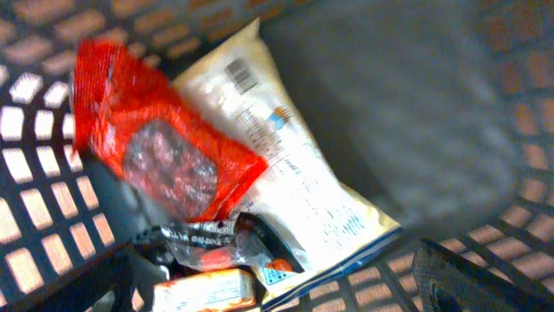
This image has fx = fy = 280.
Along the camera's viewing axis, the glossy foil snack pouch at x=149, y=137 is 7.9 inches out.
Measured end to end, the glossy foil snack pouch at x=149, y=137 is approximately 5.7 inches.
The camera sees the packet at x=327, y=224 at a depth of 8.4 inches.
The straight-line distance between the packet at x=327, y=224 and the glossy foil snack pouch at x=149, y=137 is 5.7 inches.
